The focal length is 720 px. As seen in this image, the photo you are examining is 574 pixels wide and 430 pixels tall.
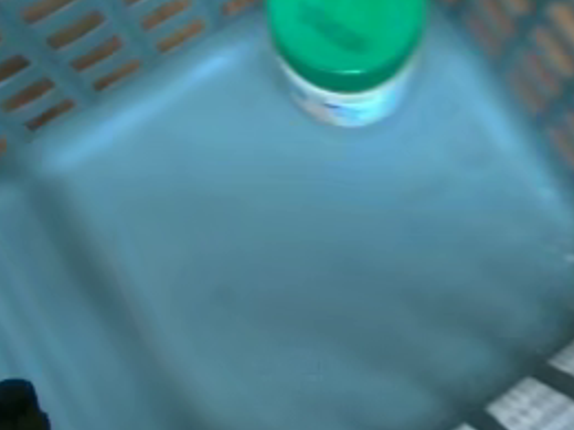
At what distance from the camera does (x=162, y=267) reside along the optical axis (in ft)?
1.22

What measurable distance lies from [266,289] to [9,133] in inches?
5.50

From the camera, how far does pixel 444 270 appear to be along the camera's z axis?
1.167 feet

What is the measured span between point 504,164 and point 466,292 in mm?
69

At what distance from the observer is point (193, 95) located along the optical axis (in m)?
0.38

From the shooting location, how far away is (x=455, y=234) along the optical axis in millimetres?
358

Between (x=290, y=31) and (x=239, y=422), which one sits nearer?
(x=290, y=31)

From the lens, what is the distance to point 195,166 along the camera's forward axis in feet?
1.24

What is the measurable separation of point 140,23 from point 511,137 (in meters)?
0.19

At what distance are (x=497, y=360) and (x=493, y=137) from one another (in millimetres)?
113

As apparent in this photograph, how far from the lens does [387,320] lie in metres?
0.35

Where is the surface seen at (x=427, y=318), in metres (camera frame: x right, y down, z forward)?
(0.070, 0.051, 0.353)

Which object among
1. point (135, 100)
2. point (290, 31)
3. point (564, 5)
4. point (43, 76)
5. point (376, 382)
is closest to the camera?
point (564, 5)

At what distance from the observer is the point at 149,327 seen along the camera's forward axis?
0.37 meters

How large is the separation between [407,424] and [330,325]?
6.0 centimetres

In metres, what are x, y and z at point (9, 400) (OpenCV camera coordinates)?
(-0.034, 0.023, 0.097)

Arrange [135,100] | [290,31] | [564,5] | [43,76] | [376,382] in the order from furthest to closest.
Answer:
[135,100], [376,382], [43,76], [290,31], [564,5]

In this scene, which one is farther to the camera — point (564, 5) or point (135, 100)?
point (135, 100)

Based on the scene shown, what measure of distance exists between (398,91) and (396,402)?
0.490 ft

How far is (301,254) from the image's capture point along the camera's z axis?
1.196ft

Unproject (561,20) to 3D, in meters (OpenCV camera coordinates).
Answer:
(0.112, -0.079, 0.276)

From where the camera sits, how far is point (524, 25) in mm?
306
